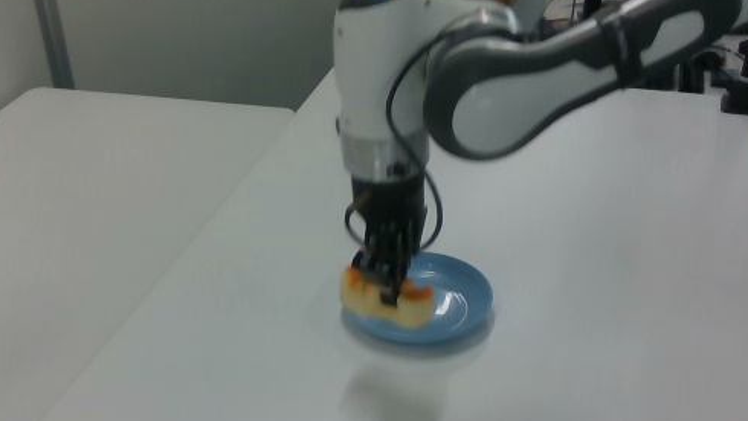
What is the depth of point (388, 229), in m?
0.970
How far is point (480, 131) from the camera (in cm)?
77.4
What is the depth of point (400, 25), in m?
0.819
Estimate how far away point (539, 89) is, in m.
0.759
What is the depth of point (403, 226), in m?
0.997
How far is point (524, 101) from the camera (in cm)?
76.2
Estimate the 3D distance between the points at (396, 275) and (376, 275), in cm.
5.1
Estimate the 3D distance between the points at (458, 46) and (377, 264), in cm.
25.4
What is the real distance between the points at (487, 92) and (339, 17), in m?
0.165
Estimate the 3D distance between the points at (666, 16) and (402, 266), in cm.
39.0
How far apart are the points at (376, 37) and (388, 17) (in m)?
0.020
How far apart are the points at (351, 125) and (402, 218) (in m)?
0.115
